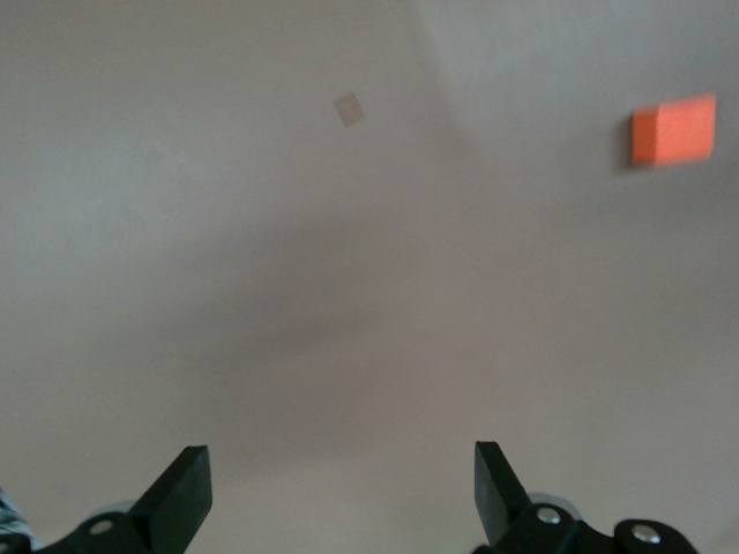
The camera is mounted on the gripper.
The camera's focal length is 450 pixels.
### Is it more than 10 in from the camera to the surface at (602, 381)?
Yes

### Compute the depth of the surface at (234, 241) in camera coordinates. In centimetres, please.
About 51.3 cm

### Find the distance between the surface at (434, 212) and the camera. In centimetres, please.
About 48.8 cm

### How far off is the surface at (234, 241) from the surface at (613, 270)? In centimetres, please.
About 42.8 cm

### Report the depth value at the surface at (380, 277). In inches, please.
About 20.3 in

